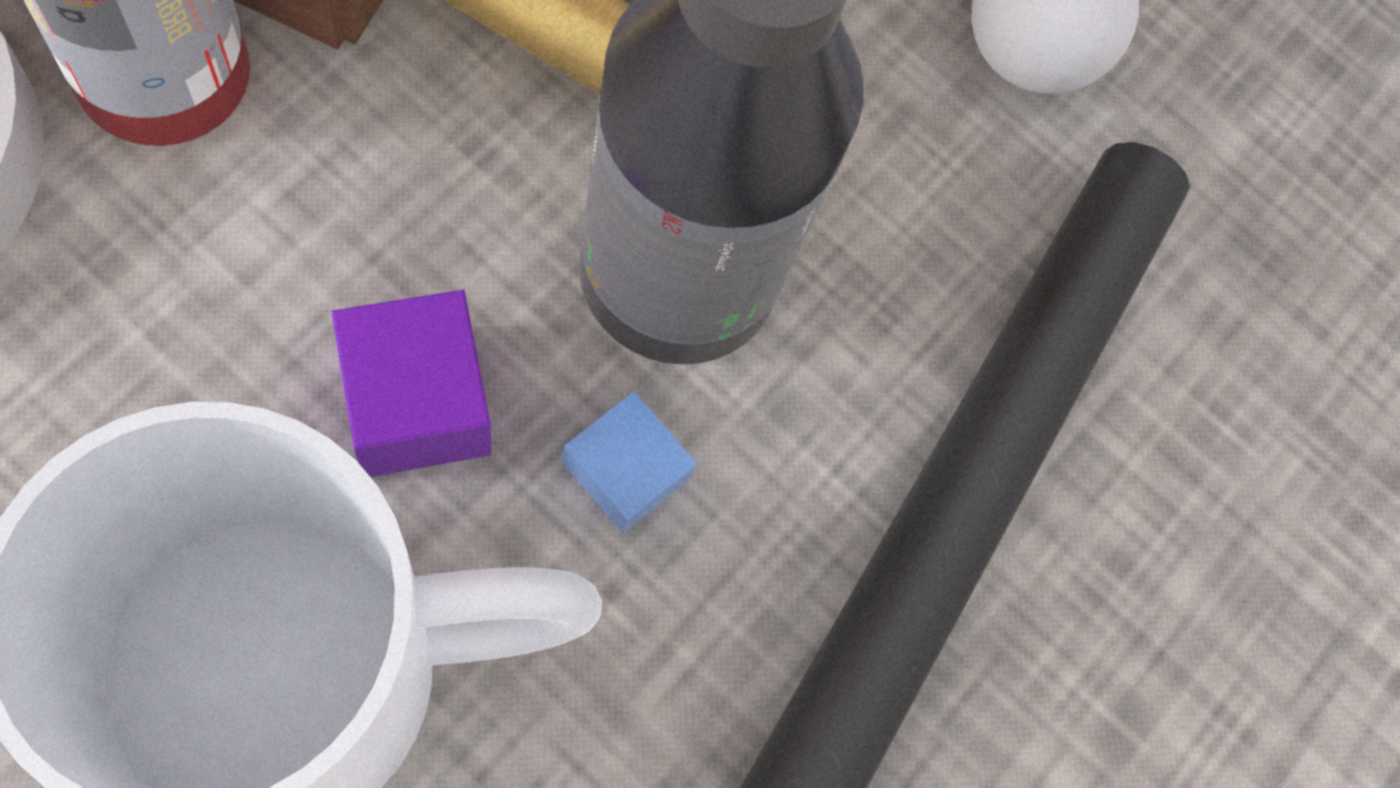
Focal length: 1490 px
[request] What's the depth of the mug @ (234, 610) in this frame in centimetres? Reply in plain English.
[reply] Approximately 34.3 cm.
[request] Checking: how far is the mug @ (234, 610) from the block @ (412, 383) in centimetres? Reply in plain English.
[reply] ~6.6 cm
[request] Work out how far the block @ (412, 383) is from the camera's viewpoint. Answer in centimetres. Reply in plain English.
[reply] Depth: 34.2 cm.
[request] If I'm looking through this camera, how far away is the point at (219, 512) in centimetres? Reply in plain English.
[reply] Its depth is about 33.5 cm.
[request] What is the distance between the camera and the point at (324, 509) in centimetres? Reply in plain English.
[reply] The camera is 32.7 cm from the point at (324, 509).
